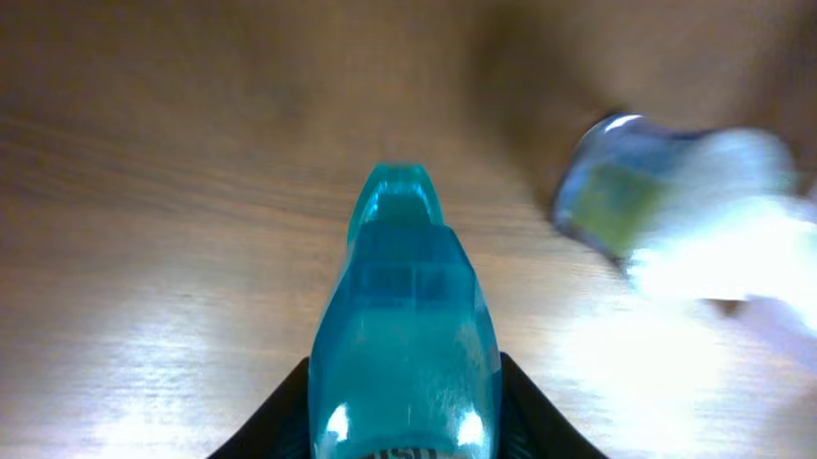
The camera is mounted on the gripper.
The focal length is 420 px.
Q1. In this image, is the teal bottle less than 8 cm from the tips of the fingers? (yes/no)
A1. yes

